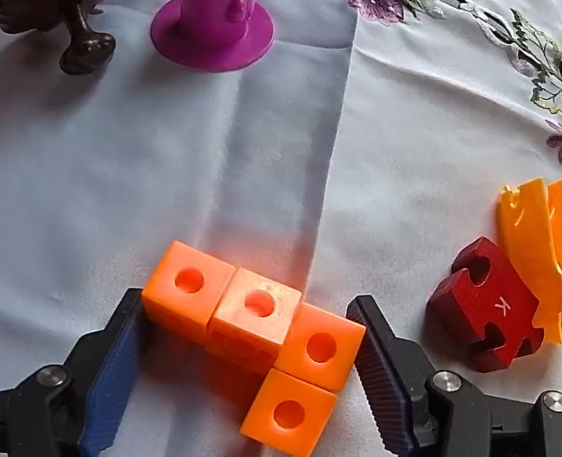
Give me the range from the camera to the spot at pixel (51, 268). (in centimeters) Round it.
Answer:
Approximately 12 centimeters.
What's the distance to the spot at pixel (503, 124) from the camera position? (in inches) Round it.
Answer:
Approximately 7 inches.
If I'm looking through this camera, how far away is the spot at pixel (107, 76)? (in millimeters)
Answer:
Approximately 146 millimeters.
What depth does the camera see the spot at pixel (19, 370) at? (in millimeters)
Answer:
Approximately 101 millimeters.
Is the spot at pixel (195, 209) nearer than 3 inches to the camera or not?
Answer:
No.
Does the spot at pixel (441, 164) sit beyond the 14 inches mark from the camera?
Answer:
No.
